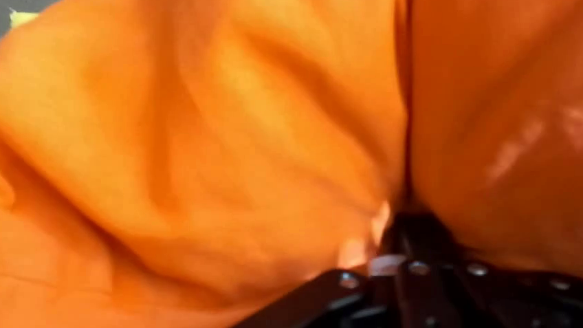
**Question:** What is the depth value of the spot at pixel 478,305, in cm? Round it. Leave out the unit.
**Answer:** 11

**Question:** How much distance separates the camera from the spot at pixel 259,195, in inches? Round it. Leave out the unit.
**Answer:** 5

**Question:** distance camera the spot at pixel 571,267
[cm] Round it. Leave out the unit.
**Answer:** 12

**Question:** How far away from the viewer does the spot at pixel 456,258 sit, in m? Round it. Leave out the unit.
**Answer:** 0.13

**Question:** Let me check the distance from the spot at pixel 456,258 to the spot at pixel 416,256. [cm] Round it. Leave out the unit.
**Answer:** 1

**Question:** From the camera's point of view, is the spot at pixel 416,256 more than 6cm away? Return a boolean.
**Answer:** True

